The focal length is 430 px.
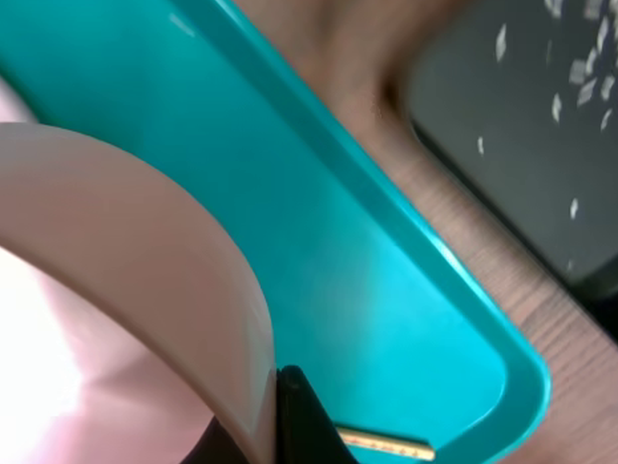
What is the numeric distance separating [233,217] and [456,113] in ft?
0.345

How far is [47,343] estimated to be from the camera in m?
0.115

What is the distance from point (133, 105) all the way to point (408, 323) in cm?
16.7

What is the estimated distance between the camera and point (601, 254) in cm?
22.4

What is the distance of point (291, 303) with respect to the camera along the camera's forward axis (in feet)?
0.703

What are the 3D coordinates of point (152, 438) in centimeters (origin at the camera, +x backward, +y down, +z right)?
(-11.6, 5.7, -4.3)

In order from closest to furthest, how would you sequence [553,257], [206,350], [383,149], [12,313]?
[206,350] < [12,313] < [383,149] < [553,257]

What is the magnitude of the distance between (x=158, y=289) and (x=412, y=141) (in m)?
0.151

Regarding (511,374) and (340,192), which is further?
(511,374)

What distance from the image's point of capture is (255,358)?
8.2 cm

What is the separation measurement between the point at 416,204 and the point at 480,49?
6.8 centimetres

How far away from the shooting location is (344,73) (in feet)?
0.581

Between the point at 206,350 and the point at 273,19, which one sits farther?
the point at 273,19

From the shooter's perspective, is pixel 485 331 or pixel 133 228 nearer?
pixel 133 228

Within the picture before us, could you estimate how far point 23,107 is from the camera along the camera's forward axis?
0.160 m

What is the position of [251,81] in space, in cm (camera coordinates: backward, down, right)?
(-17.1, -6.0, -2.3)

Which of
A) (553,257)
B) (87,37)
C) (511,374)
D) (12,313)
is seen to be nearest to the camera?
(12,313)

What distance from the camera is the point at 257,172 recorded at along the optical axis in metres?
0.187

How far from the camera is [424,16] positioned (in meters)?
0.172

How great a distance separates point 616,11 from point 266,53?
13.8 centimetres

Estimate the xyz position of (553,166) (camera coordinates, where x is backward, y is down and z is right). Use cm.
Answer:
(-20.1, -2.9, 10.9)

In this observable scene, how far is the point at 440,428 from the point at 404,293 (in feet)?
0.321

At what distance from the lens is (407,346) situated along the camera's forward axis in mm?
232
